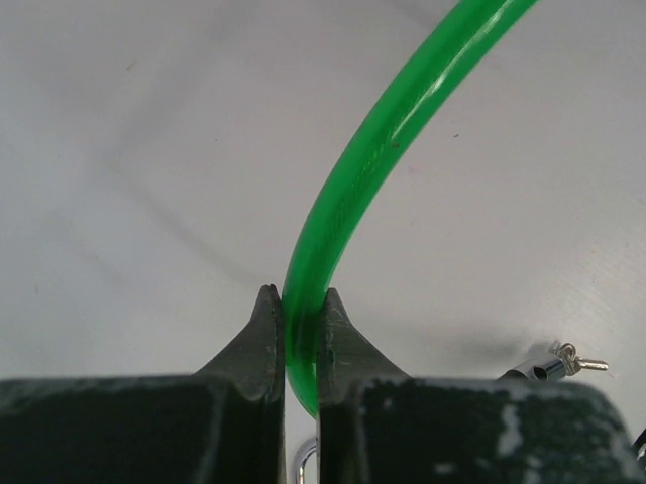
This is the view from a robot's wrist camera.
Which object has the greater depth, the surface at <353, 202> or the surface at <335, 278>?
surface at <335, 278>
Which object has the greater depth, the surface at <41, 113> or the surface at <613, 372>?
surface at <41, 113>
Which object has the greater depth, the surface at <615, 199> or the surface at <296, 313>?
surface at <615, 199>
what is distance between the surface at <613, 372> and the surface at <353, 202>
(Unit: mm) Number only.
336
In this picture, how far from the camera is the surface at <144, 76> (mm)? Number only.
400
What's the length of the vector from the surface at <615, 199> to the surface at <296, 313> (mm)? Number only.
344
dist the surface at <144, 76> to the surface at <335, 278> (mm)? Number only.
260
